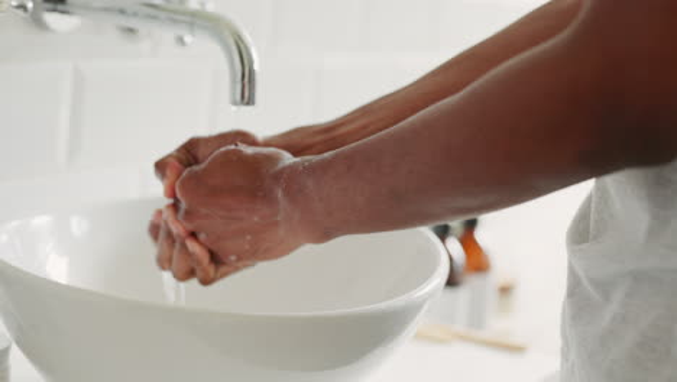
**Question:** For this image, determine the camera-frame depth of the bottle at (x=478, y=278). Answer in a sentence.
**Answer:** The bottle at (x=478, y=278) sits 2.00 meters from the camera.

